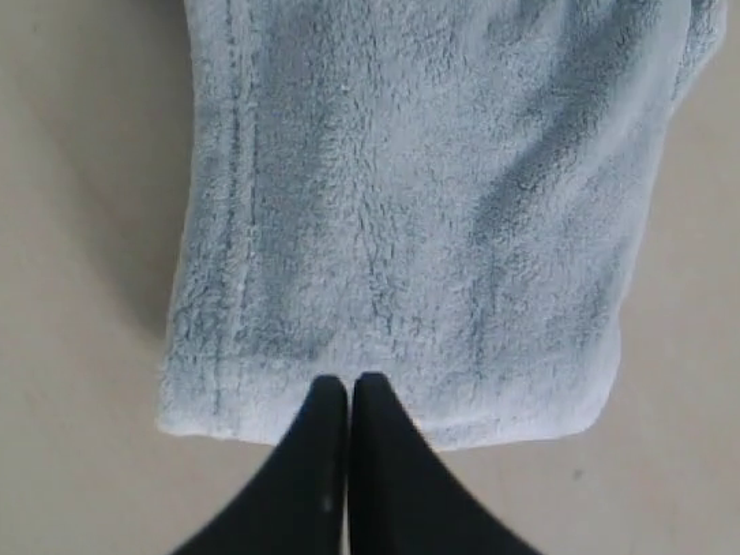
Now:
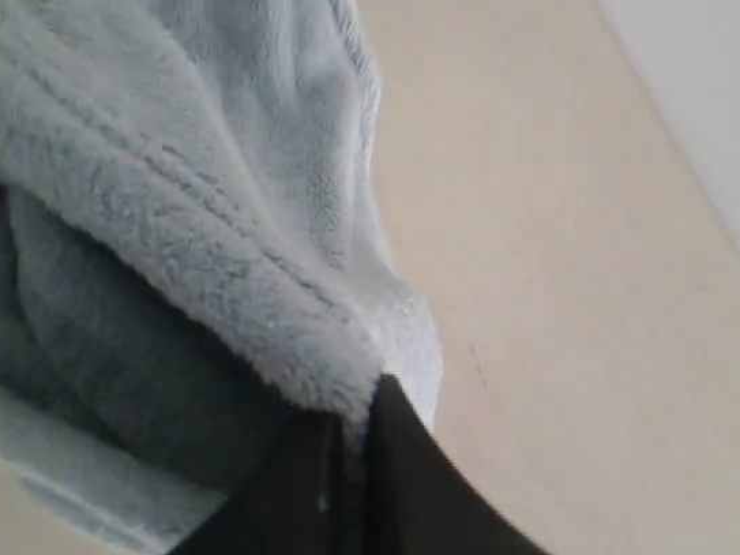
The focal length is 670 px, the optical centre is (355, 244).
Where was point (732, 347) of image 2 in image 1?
out of view
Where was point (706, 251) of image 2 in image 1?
out of view
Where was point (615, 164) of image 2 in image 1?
out of view
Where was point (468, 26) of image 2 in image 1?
out of view
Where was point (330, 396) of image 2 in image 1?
moved
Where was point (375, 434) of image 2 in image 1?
on the gripper
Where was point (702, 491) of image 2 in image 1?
out of view
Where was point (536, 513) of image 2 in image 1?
out of view
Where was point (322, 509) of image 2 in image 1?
on the gripper
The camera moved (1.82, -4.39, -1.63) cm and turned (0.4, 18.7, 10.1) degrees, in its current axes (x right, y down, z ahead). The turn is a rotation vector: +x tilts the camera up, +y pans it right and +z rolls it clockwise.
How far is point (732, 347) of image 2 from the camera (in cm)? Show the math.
Same point in image 1: out of view, so can't triangulate
Depth by eye ≈ 50.1 cm
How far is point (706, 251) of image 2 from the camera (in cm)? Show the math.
Same point in image 1: out of view, so can't triangulate
Depth by eye ≈ 50.2 cm
